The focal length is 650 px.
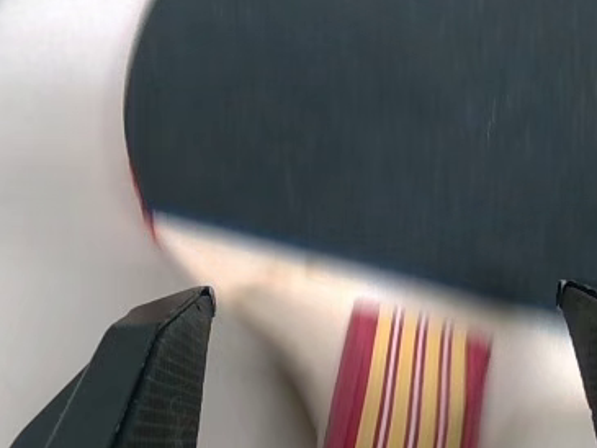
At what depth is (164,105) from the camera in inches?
5.89

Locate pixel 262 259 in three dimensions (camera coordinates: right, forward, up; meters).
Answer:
(-0.007, 0.136, -0.008)

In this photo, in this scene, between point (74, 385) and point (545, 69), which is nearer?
point (74, 385)

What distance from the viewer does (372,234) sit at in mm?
138

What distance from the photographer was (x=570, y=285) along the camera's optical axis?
0.103 m

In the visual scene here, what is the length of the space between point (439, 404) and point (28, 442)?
0.079m

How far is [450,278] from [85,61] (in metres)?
0.106

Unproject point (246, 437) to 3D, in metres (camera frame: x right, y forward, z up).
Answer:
(-0.010, 0.125, -0.042)

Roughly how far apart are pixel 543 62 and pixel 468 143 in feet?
0.095

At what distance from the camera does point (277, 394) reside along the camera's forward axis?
0.129 meters

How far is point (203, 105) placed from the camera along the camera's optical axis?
14.8cm

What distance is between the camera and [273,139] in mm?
145

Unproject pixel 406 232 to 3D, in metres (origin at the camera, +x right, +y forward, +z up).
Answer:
(0.023, 0.139, -0.002)

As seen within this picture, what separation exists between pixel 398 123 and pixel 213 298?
66mm

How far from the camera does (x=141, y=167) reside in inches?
5.73

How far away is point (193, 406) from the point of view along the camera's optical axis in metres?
0.089

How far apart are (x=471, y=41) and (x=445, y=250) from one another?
0.053 metres

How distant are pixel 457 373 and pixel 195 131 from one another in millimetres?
77

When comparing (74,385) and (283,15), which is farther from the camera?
(283,15)

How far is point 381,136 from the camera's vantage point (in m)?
0.148

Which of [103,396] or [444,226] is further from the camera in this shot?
[444,226]
